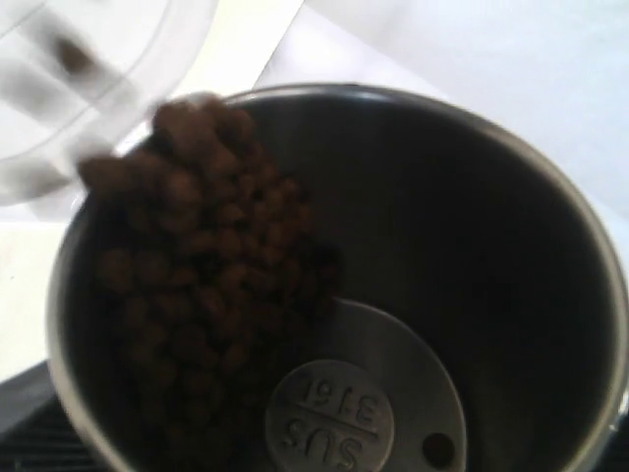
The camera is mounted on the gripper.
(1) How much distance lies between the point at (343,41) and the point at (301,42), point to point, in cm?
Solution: ~3.9 centimeters
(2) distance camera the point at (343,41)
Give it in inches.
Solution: Roughly 17.7 inches from the viewpoint.
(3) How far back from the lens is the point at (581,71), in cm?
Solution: Roughly 39.9 centimeters from the viewpoint.
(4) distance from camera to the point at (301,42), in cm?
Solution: Close to 45.2 centimeters.
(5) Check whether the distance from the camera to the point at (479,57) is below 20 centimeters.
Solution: No
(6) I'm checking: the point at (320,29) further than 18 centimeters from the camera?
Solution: Yes
